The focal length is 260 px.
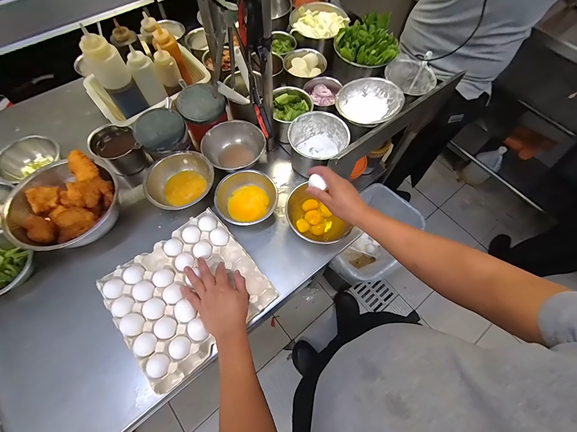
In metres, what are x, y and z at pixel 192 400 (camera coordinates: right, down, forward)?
(-0.477, 0.920, 1.283)

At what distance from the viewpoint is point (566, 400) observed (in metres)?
0.184

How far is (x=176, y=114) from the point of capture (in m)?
0.693

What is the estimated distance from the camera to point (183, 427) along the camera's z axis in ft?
3.954

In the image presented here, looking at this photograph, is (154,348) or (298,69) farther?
(298,69)

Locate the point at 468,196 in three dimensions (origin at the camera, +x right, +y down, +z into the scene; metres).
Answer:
(1.152, -0.122, 1.648)

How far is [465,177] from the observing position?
1754mm

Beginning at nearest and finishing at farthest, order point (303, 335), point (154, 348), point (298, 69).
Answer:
point (154, 348), point (298, 69), point (303, 335)

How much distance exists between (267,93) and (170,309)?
1.742ft

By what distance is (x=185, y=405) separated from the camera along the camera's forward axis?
49.31 inches

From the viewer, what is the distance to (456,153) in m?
1.638

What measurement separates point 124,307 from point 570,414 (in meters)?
0.658

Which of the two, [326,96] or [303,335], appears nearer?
[326,96]

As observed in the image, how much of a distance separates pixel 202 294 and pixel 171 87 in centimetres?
61.5

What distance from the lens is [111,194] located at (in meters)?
0.600

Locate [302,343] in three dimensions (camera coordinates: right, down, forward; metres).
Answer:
(0.071, 0.666, 1.344)

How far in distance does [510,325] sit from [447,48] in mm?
867

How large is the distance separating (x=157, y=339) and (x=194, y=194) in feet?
1.172

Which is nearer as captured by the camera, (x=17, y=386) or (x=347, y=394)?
(x=347, y=394)

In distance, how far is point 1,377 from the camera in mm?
523

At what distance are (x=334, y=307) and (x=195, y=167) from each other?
3.522 feet

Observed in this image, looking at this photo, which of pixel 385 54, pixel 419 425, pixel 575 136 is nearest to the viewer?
pixel 419 425

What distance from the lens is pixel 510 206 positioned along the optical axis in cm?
162.4
